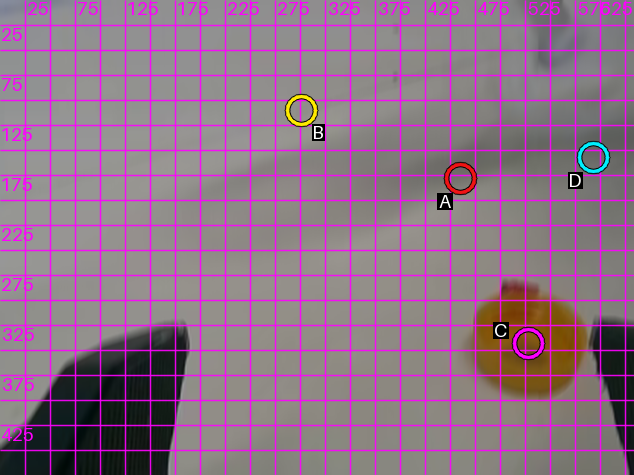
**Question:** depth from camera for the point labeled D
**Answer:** roughly 0.279 m

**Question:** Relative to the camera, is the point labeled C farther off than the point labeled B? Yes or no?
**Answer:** no

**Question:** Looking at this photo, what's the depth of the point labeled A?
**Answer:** roughly 0.270 m

